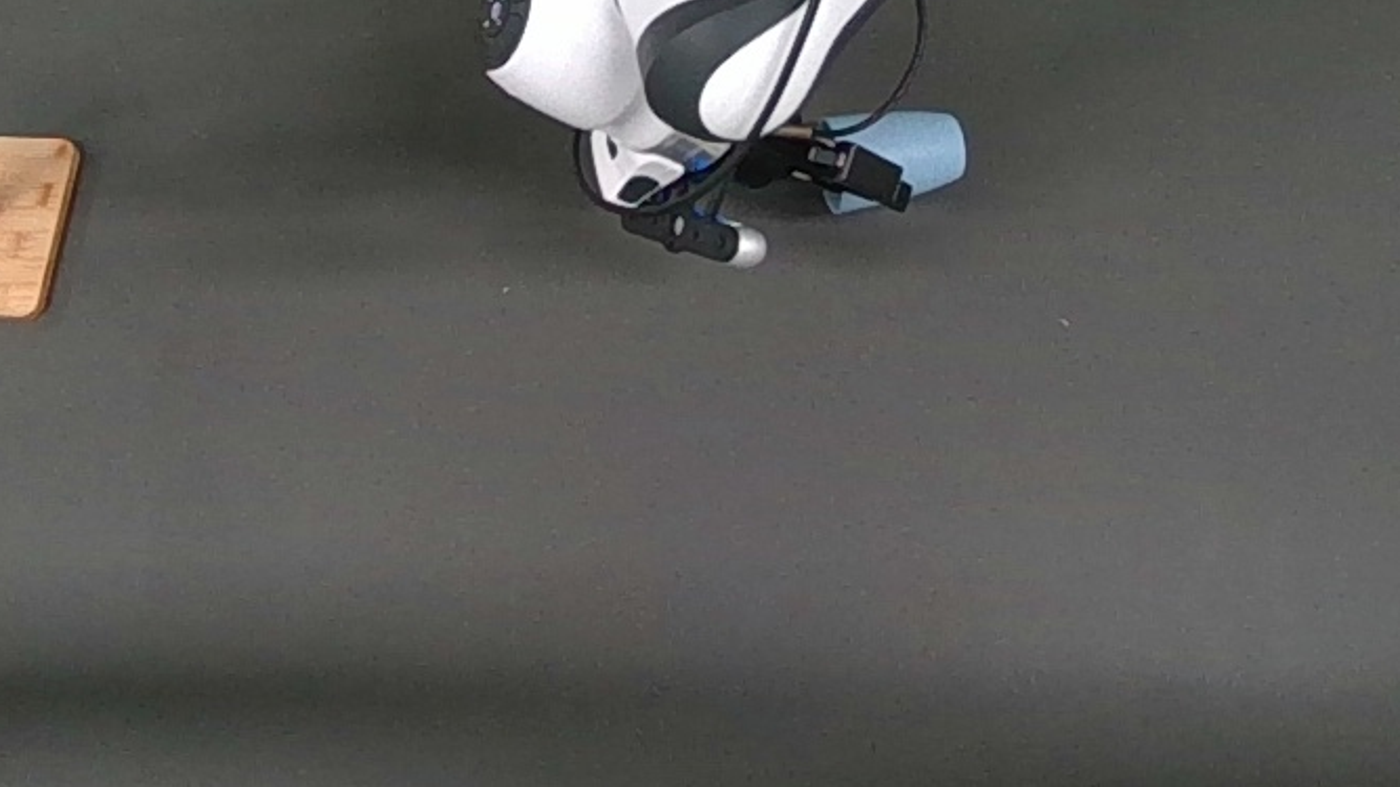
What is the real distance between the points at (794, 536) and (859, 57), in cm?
40.7
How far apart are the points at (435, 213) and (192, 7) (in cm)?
30.3
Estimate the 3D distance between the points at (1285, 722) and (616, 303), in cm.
57.6
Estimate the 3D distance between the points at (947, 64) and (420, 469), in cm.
54.7
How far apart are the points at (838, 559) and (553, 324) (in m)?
0.288
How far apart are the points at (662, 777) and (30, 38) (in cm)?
82.4
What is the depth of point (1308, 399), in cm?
104.4
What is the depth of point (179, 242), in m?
1.129
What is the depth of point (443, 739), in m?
0.988
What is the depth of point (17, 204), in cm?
113.4
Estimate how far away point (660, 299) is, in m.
1.099
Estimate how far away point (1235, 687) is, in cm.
97.4
